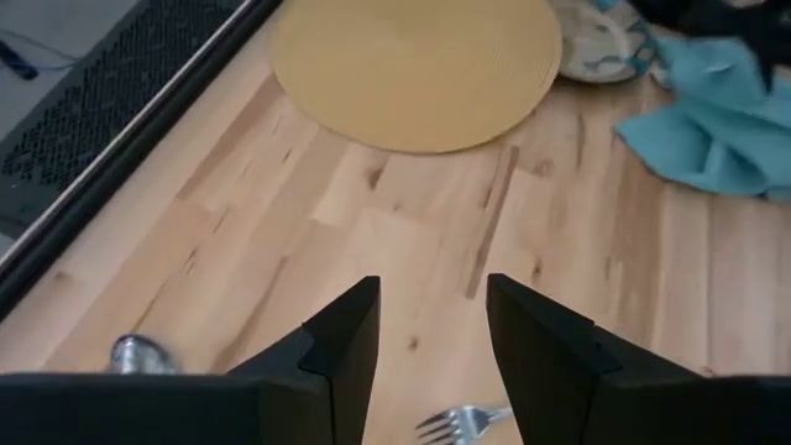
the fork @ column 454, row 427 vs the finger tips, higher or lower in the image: lower
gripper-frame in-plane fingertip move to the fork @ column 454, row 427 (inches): right 1.4; down 8.2
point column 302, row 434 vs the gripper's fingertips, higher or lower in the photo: lower
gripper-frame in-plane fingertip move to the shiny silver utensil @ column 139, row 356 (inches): left 8.3; down 5.6
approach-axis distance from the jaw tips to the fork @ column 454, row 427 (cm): 15.2
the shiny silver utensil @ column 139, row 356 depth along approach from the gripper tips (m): 0.154
